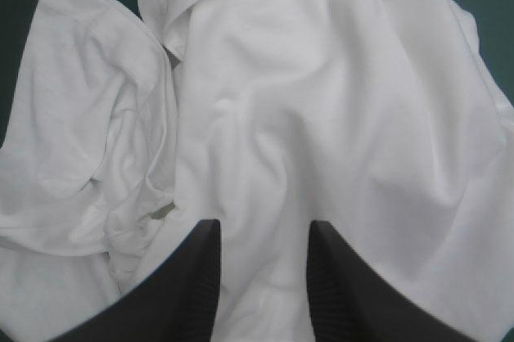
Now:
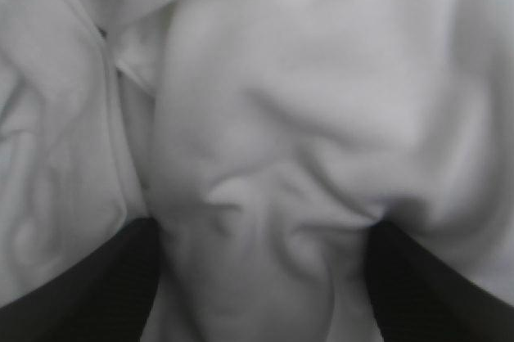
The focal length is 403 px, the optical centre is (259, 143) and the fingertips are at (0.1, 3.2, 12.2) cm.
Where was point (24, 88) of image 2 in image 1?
[127, 83]
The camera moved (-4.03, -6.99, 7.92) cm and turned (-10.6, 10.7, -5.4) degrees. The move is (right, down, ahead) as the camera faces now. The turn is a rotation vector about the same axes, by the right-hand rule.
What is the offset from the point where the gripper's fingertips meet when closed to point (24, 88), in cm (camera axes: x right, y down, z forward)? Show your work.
Match in image 1: (127, 83)
Lens distortion: small
Corrected for the turn = (127, 83) rotated by (10.6, -10.7, 5.4) degrees = (38, -23)
Disparity in y = -23 - 88 = -111 px
Pixels from centre = -23 - 143 = -166 px
Depth = (focal length · move down - pixels from centre · move ahead) / disparity = (403 · (-6.99) - (-166) · 7.92) / (-111) = (-2816.97 - (-1314.72)) / (-111) = -1502.25 / (-111) = 13.5 cm
Right of the camera = (x - centre x) · depth / focal length = (24 - 259) · 13.5 / 403 = -7.9 cm
Down from the camera = (y - centre y) · depth / focal length = (88 - 143) · 13.5 / 403 = -1.8 cm
From the fingertips = (right, down, depth) - fingertips = (-7.9, -1.8, 13.5) - (0.1, 3.2, 12.2) = (-8.0, -5.0, 1.3) cm
Between the fingers? no
